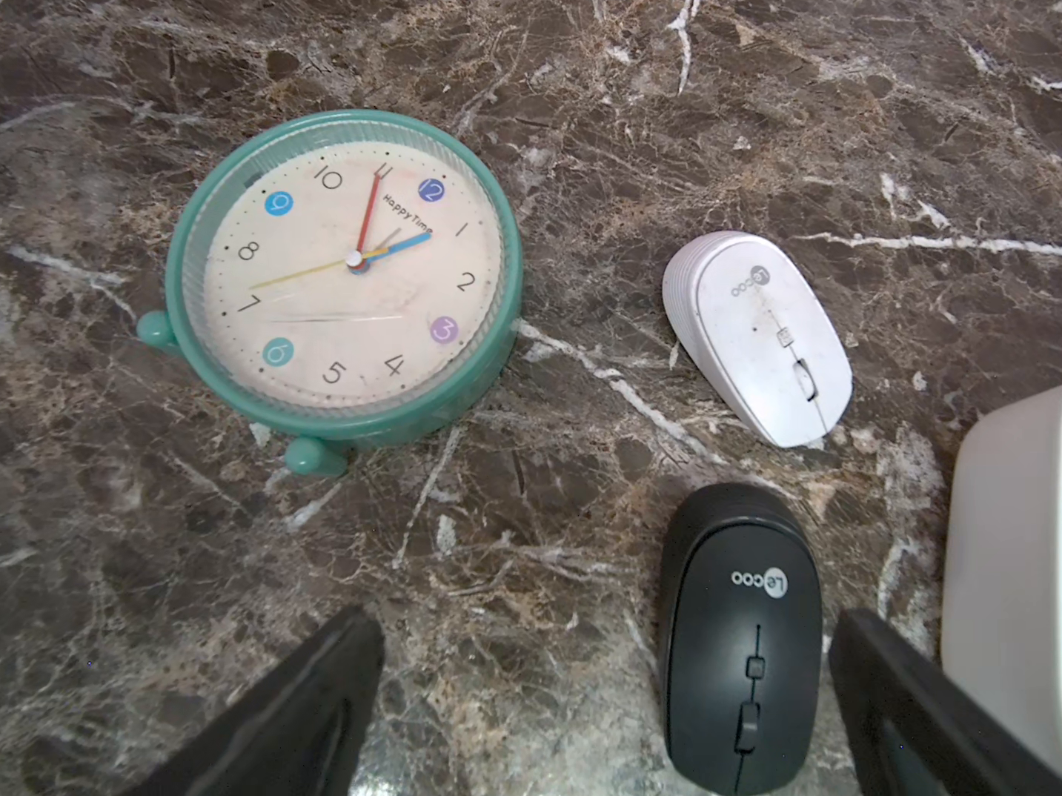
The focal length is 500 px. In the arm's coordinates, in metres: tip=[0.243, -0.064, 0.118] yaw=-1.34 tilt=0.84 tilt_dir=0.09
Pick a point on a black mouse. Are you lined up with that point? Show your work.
Black mouse: at (741, 639)
Spot straight below the gripper: (565, 589)
Error right in the picture ≈ 0.058 m
Error up in the picture ≈ -0.014 m
Picture right, in the arm's axes = (cos(yaw), sin(yaw)) = (cos(-1.34), sin(-1.34)) = (0.229, -0.973)
Picture up, in the arm's axes = (-sin(yaw), cos(yaw)) = (0.973, 0.229)
Move = error right * picture right + error up * picture up = 0.058 * (0.229, -0.973) + (-0.014) * (0.973, 0.229) = (0.000, -0.060) m
Target = tip + move = (0.243, -0.064) + (0.000, -0.060) = (0.243, -0.124) m
Length of the move = sqrt(0.000^2 + (-0.060)^2) = 0.060 m
Lined up (within 0.02 m)? 0.060 >= 0.02, so no
